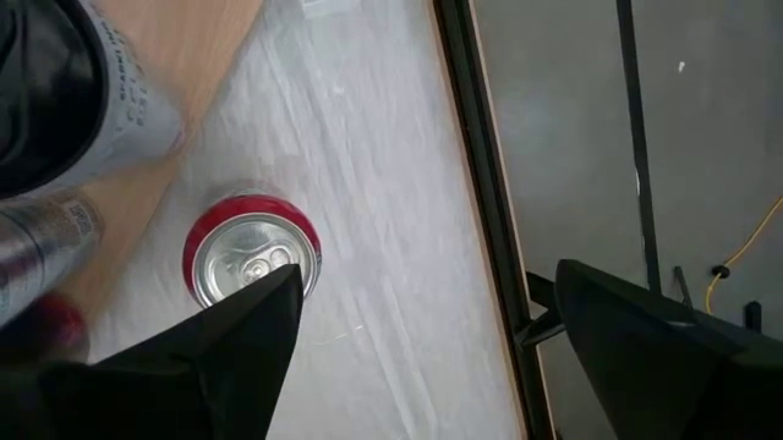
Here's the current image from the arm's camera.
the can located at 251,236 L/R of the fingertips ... Left.
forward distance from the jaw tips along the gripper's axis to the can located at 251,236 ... 6.9 cm.
